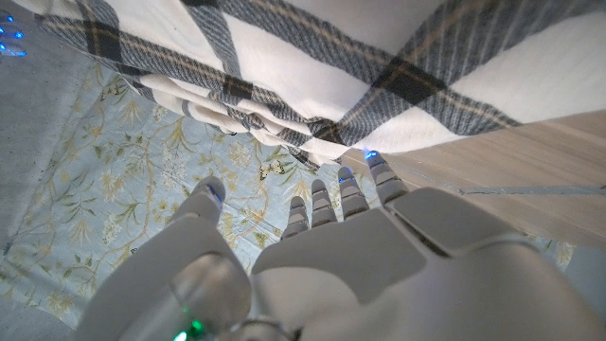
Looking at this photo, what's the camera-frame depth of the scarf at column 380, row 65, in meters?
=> I'd estimate 0.143 m.
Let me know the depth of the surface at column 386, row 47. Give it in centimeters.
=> Its depth is about 12.6 cm.
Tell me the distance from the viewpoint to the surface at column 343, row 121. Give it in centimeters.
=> It's roughly 25.8 cm from the lens.
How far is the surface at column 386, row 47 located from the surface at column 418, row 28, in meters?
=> Around 0.021 m.
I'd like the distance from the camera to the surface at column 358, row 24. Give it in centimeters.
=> Maybe 11.9 cm.
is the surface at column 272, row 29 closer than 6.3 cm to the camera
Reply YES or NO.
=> NO
